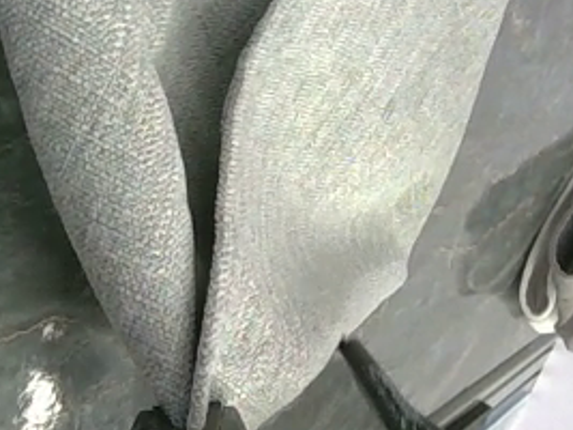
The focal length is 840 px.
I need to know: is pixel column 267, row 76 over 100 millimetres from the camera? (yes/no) yes
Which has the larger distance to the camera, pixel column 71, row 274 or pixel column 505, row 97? pixel column 505, row 97
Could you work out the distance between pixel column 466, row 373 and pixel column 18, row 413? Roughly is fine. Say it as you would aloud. four hundred fifty-six millimetres
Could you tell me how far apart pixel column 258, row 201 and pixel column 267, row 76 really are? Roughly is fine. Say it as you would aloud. thirty millimetres
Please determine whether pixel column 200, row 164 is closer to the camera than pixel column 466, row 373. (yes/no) yes
